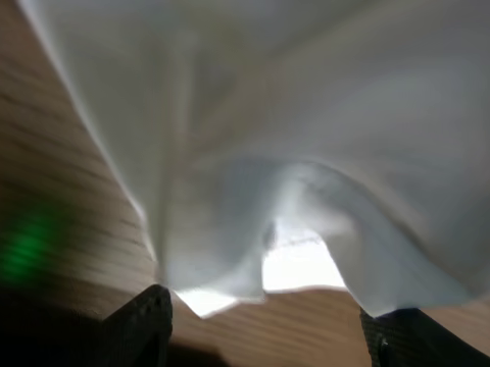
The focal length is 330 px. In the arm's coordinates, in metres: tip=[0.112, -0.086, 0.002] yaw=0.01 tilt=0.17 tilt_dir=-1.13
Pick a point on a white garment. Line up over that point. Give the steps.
White garment: at (373, 122)
Going straight down, the gripper lands at: (262, 261)
Offset right in the picture ≈ 0.029 m
Offset up in the picture ≈ 0.046 m
Picture right, in the arm's axes = (cos(yaw), sin(yaw)) = (cos(0.01), sin(0.01)) = (1.000, 0.010)
Picture up, in the arm's axes = (-sin(yaw), cos(yaw)) = (-0.010, 1.000)
Move = offset right · picture right + offset up · picture up = 0.029 · (1.000, 0.010) + 0.046 · (-0.010, 1.000) = (0.029, 0.046) m
Target = tip + move = (0.112, -0.086) + (0.029, 0.046) = (0.141, -0.040) m
Length of the move = √(0.029² + 0.046²) = 0.054 m
Lined up before moving (within 0.02 m)? 0.054 ≥ 0.02, so no
